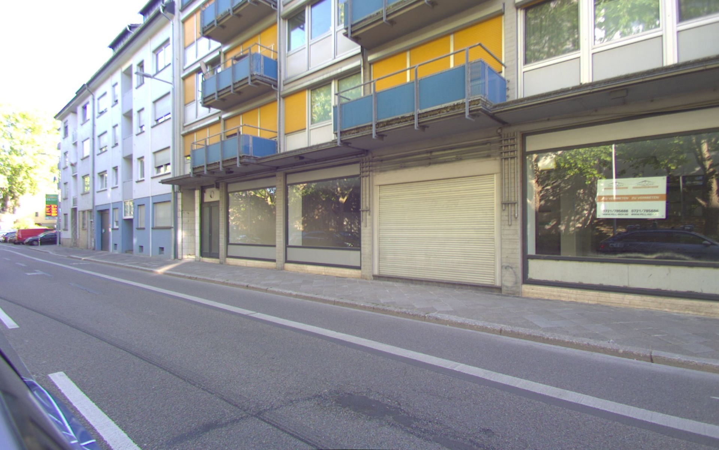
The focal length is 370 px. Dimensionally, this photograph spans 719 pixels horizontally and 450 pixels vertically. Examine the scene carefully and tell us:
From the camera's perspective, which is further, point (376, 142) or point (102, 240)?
point (102, 240)

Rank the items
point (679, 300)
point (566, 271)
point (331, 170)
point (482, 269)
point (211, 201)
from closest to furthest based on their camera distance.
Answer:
point (679, 300), point (566, 271), point (482, 269), point (331, 170), point (211, 201)

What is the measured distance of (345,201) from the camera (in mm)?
21309

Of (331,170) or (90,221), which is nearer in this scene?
(331,170)

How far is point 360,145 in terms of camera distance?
32.3 ft

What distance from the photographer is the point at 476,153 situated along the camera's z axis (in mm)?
8396

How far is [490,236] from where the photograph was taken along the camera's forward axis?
8.33m

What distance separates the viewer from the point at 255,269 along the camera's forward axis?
14.1 metres

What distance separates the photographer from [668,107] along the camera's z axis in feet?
20.4

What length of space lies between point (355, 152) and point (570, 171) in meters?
6.90

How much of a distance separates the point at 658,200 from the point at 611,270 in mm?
1380

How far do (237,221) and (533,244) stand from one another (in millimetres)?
12060

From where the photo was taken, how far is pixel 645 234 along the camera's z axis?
57.3 ft

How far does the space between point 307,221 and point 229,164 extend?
6.90 metres

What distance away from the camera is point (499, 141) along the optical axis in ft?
26.6

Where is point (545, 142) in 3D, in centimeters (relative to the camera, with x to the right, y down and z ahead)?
(388, -160, 759)

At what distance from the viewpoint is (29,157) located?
239 ft

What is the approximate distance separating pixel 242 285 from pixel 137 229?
15.5m

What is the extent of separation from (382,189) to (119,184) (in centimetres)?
2191

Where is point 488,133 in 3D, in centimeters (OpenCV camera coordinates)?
(299, -195, 829)

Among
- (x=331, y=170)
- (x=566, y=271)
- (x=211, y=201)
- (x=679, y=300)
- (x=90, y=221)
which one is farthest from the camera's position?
(x=90, y=221)

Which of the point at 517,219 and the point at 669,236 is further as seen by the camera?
the point at 669,236

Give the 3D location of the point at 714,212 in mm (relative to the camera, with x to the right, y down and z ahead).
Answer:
(15398, -490, 15964)
